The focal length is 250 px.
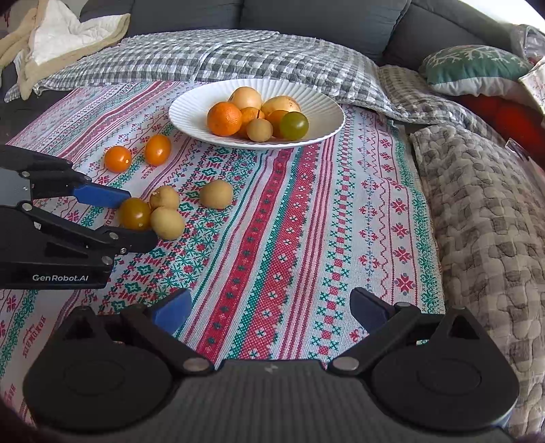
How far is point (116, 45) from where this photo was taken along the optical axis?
0.701m

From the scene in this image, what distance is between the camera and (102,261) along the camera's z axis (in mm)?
114

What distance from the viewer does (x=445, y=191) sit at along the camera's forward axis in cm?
24.7

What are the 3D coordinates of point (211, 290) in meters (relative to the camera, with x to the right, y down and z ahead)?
(-0.041, 0.041, 0.168)

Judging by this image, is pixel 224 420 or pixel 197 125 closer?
pixel 224 420

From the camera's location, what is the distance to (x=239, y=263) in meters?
0.184

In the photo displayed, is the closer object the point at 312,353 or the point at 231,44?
the point at 312,353

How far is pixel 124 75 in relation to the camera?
424mm

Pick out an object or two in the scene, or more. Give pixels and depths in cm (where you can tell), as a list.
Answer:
- olive-yellow tomato [135,213]: 18.1 cm
- beige cloth [58,38]
- white ribbed plate [321,106]: 30.8 cm
- pebble-patterned blanket [484,212]: 18.3 cm

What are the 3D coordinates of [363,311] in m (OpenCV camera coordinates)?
(0.044, 0.038, 0.111)

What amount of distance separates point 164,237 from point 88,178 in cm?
8.1

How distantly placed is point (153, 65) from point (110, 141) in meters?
0.270

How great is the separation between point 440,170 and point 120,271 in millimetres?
365

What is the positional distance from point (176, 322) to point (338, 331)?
10.4cm

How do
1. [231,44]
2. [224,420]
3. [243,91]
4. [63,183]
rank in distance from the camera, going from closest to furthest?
[224,420] → [63,183] → [243,91] → [231,44]

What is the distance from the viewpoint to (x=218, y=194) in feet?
0.671

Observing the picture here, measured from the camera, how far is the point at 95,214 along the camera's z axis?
0.668 feet

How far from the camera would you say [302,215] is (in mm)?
217
